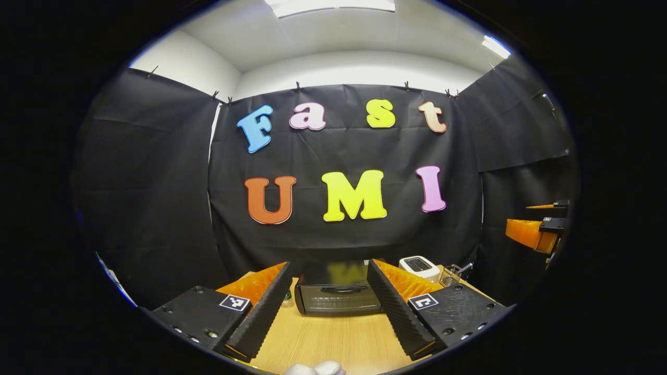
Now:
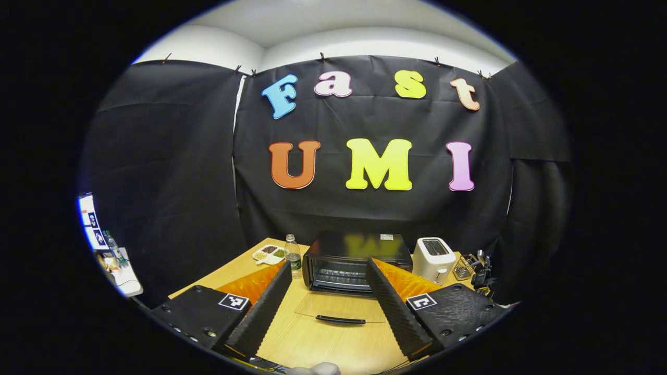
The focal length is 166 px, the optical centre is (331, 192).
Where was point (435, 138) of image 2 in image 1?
[405, 165]
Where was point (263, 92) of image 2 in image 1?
[239, 123]
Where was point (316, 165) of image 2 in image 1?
[293, 201]
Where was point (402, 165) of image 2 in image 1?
[376, 195]
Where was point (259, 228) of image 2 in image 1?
[240, 263]
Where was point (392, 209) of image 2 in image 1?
[370, 236]
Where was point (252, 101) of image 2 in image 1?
[228, 132]
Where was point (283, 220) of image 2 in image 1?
[264, 255]
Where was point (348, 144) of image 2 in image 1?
[323, 178]
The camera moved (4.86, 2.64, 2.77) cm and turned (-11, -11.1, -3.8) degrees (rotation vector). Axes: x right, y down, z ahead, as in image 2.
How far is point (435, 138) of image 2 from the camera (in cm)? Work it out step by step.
Match in image 1: (405, 165)
Lens distortion: too large to triangulate
Depth by eye ≈ 69.2 cm
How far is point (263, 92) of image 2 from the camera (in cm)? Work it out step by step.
Match in image 1: (239, 123)
Lens distortion: too large to triangulate
Depth by eye ≈ 83.2 cm
